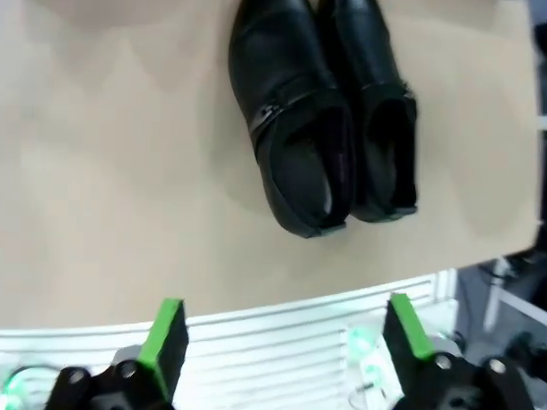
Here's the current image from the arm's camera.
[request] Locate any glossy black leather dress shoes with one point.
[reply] (x=324, y=102)
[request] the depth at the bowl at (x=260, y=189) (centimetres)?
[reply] Not in the image
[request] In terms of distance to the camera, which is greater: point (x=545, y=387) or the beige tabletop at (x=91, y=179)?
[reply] Point (x=545, y=387)
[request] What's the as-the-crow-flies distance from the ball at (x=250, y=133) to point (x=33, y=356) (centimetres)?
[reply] No ball visible
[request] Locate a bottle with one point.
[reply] Not in the image
